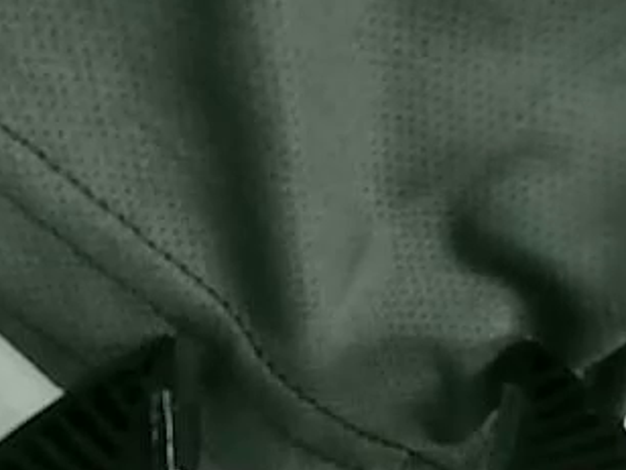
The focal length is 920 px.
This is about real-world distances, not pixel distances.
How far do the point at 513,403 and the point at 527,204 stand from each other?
2.7 cm

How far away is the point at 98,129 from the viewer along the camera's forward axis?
114 millimetres

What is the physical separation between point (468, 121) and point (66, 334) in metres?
0.06

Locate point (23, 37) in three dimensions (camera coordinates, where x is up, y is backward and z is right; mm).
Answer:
(24, -108, -35)

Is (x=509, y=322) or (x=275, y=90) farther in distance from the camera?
(x=509, y=322)

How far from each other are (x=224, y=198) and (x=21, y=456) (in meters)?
0.04

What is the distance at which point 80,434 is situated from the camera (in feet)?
0.34

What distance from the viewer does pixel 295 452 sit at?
0.14m

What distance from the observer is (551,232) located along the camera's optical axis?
12.7 cm

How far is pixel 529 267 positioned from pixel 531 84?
0.083ft

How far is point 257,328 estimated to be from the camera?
0.421 ft

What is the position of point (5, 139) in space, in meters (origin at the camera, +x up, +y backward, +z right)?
(0.012, -0.111, -0.038)

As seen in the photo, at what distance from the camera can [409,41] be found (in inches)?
4.60

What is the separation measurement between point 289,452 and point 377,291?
29 mm

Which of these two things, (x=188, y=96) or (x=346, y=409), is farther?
(x=346, y=409)

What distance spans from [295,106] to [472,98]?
24 mm

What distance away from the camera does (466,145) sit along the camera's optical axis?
123 mm

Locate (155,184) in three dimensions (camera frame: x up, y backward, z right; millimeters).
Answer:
(7, -118, -21)

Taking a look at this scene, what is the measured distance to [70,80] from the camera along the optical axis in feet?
0.37

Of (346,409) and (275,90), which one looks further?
(346,409)

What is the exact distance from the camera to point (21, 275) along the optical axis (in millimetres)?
119
